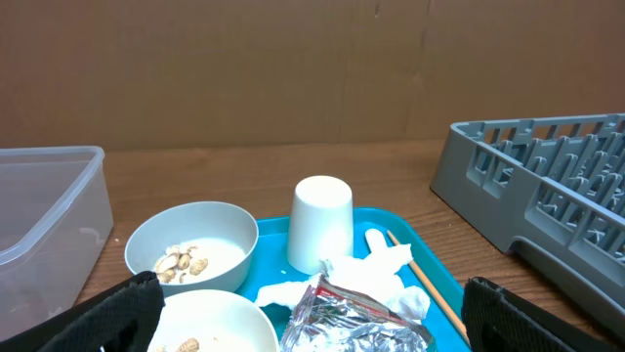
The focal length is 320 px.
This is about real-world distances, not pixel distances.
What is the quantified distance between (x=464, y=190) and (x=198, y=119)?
1.485 feet

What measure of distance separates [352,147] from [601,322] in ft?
1.431

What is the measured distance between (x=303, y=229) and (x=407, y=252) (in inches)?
4.05

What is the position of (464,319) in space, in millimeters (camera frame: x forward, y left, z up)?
(97, -46, -44)

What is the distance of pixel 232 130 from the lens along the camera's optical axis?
59.6 cm

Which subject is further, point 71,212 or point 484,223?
point 484,223

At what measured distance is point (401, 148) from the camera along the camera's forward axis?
64.0cm

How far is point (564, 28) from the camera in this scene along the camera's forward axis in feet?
2.086

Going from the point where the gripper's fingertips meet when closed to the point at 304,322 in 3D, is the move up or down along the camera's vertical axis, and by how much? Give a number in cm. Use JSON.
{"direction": "down", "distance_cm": 6.1}

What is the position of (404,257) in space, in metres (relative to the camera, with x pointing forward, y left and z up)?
(0.300, -0.087, -0.076)

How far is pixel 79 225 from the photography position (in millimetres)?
288

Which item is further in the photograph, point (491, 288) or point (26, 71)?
point (26, 71)

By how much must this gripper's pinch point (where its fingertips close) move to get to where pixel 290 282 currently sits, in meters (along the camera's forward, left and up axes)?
(0.205, 0.020, -0.066)

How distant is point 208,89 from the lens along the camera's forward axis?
1.805 ft

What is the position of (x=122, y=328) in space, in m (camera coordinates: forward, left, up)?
(0.076, 0.046, -0.037)

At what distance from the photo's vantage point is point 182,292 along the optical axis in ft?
0.817

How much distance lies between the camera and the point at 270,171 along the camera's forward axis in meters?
0.525

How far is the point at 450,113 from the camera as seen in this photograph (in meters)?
0.679

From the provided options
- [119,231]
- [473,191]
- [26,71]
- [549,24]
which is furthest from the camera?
[549,24]

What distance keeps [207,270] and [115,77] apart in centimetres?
38.8

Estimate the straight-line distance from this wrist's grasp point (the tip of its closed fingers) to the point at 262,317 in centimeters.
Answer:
15.3

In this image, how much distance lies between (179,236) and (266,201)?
133mm

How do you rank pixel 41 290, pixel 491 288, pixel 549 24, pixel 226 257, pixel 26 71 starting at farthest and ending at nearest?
pixel 549 24
pixel 26 71
pixel 226 257
pixel 41 290
pixel 491 288

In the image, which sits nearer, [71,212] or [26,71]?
[71,212]

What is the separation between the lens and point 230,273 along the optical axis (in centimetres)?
26.8

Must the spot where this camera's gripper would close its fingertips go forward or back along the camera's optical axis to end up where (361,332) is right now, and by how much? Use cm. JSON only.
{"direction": "forward", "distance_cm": 11.4}

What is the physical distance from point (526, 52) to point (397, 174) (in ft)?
1.314
